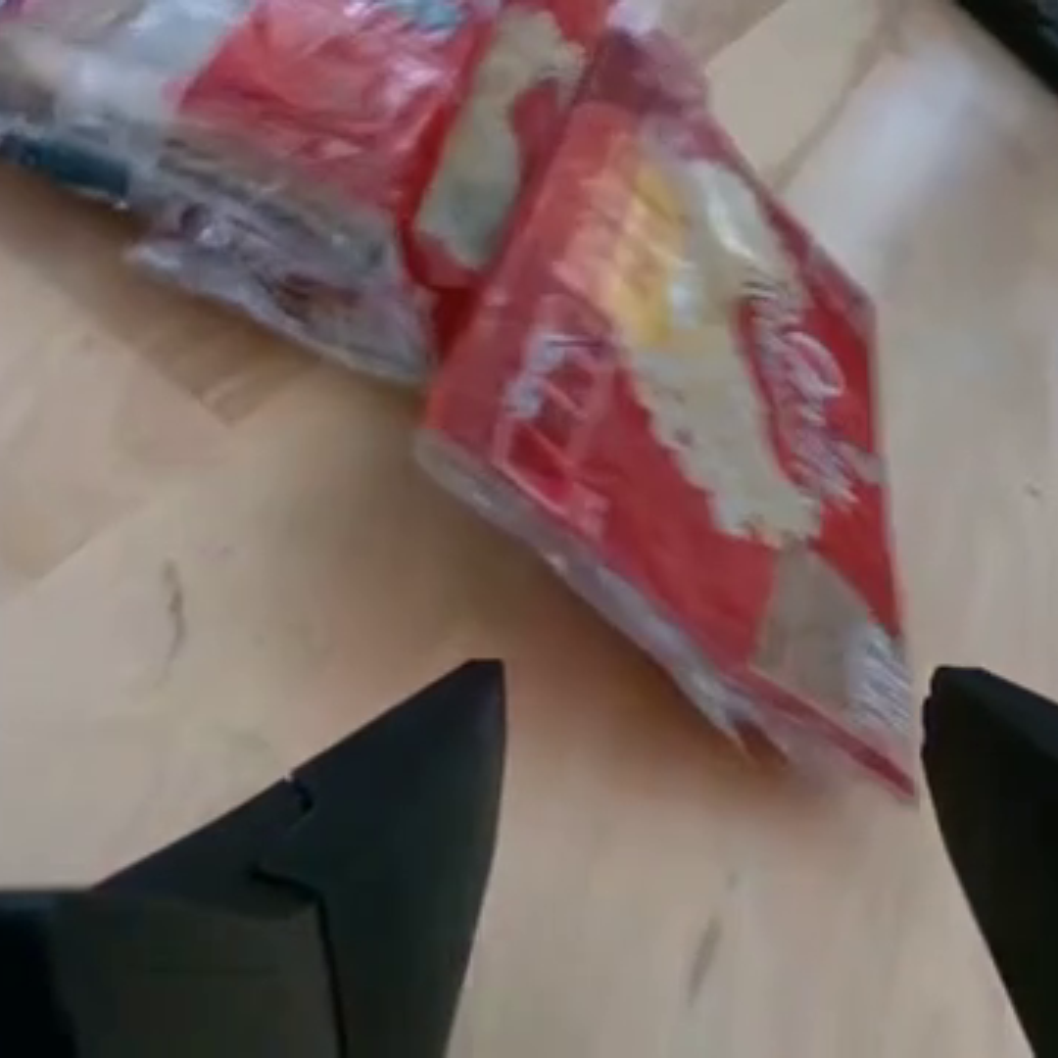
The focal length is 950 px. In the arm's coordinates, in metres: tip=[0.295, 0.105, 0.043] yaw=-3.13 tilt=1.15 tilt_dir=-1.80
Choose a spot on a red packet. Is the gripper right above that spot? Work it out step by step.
Red packet: at (674, 412)
Going straight down, the gripper lands at: (530, 854)
Error right in the picture: about 0.006 m
Error up in the picture: about 0.066 m
Picture right, in the arm's axes = (cos(yaw), sin(yaw)) = (cos(-3.13), sin(-3.13)) = (-1.000, -0.012)
Picture up, in the arm's axes = (-sin(yaw), cos(yaw)) = (0.012, -1.000)
Move = error right * picture right + error up * picture up = 0.006 * (-1.000, -0.012) + 0.066 * (0.012, -1.000) = (-0.005, -0.066) m
New position = tip + move = (0.295, 0.105) + (-0.005, -0.066) = (0.290, 0.039) m
Distance to move = sqrt((-0.005)^2 + (-0.066)^2) = 0.066 m
Lined up (within 0.02 m)? 0.066 >= 0.02, so no
